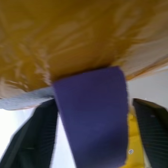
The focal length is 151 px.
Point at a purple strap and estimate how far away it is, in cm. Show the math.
Position in the image: (91, 121)
Edges: (65, 132), (127, 113)
Size in pixels = √((127 - 65)² + (132 - 113)²) = 65 px
True size ≈ 3.3 cm
Depth = focal length × true size / size in pixels = 151 × 3.3 / 65 = 7.7 cm
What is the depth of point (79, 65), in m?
0.068
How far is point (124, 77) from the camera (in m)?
0.074
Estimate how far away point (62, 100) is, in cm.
7.0
